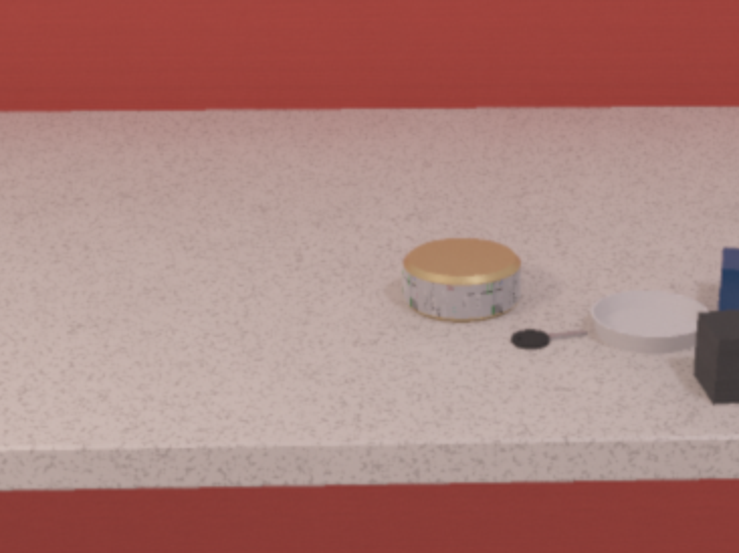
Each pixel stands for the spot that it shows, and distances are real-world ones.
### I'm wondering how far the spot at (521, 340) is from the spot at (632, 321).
8.5 cm

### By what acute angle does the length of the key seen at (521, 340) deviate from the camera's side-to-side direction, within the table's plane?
30 degrees

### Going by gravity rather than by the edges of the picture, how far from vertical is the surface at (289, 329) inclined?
90 degrees

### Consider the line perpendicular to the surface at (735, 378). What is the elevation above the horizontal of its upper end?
0 degrees

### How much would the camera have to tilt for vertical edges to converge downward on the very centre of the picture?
68 degrees

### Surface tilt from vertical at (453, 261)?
90 degrees

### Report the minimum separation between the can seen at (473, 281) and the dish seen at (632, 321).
5.8 cm

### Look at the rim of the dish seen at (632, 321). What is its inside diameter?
7.8 cm

